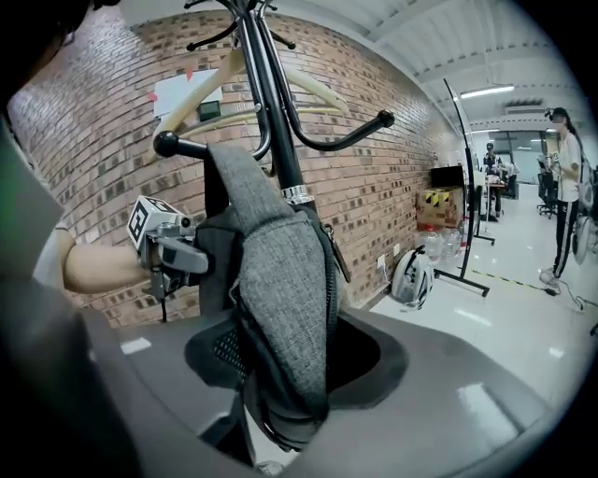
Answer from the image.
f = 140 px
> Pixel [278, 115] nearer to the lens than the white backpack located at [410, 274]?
yes
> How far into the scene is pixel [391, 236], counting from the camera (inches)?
39.9 inches
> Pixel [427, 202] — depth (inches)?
40.8 inches
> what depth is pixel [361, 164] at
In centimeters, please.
75.7 centimeters
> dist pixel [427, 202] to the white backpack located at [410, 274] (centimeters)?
73.0 centimeters
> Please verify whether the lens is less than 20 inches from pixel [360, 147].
no
